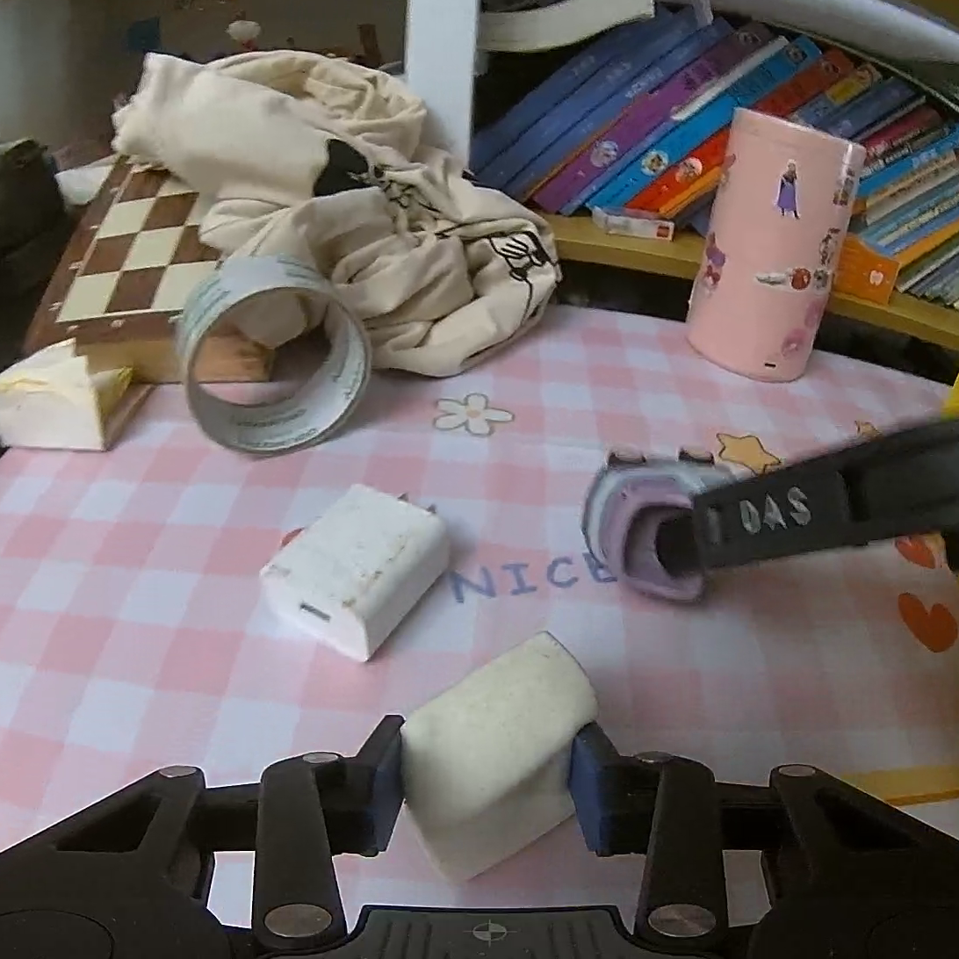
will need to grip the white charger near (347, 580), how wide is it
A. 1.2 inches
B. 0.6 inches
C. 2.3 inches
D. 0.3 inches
C
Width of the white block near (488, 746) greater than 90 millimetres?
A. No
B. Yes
A
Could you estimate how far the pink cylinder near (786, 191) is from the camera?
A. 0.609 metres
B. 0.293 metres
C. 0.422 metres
B
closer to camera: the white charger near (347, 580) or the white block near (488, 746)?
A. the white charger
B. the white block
B
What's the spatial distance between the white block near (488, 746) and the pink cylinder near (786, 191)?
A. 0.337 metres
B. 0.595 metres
A
